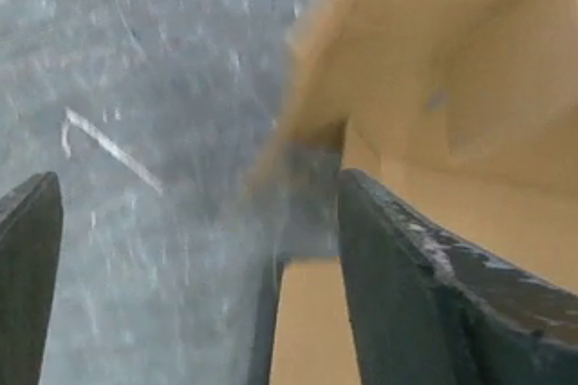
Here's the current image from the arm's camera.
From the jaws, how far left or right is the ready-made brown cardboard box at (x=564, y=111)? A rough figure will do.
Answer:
Right: 12 cm.
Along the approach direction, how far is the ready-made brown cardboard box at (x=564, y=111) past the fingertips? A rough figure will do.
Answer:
Around 6 cm.
